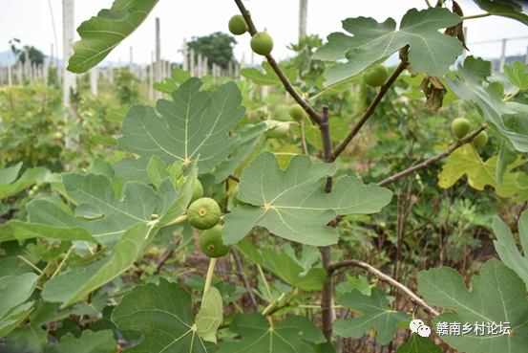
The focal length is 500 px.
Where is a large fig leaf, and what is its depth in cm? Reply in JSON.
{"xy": [298, 201], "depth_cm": 61.8}
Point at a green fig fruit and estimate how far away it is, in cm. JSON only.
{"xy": [203, 213], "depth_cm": 59.2}
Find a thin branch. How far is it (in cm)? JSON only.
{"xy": [327, 249], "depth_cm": 83.4}
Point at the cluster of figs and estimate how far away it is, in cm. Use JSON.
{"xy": [207, 223], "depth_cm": 59.4}
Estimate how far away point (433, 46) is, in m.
0.590
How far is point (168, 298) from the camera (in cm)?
66.1
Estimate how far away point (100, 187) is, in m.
0.570
